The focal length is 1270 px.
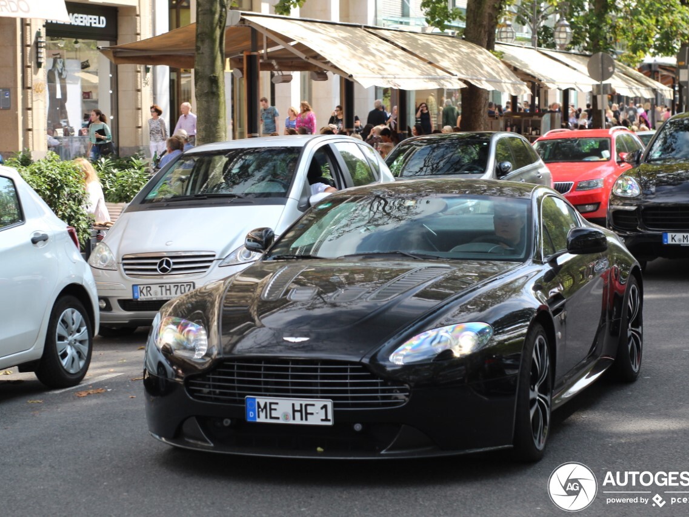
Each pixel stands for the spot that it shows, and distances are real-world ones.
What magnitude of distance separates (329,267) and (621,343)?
2.24 meters

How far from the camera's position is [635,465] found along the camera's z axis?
5827 millimetres

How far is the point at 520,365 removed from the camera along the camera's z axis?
5.62 metres

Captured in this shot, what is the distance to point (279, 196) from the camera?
1103cm

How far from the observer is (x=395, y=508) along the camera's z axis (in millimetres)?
5144

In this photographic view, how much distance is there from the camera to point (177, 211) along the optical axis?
1087 centimetres

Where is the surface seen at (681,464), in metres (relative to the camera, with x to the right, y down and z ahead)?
(1.55, 0.95, 5.83)

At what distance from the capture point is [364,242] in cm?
684

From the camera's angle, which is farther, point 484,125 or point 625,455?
point 484,125

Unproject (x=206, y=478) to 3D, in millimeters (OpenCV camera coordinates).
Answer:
(-616, 981, 5662)

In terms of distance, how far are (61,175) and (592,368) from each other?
26.5 ft

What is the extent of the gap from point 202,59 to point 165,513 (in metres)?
11.5

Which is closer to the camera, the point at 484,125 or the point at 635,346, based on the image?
the point at 635,346

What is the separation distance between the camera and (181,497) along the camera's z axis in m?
5.36

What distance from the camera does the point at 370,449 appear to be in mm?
5402

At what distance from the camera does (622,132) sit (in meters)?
21.2

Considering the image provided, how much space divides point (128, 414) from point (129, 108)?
890 inches

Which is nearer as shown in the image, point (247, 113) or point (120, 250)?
point (120, 250)

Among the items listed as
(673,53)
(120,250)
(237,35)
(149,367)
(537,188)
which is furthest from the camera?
(673,53)

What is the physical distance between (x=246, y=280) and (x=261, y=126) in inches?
841

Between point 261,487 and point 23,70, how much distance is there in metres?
21.4

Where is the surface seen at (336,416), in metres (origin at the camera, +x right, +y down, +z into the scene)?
(-0.03, 0.67, 5.35)

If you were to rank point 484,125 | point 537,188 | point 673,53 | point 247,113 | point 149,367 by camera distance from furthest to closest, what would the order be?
point 673,53 > point 484,125 > point 247,113 > point 537,188 > point 149,367
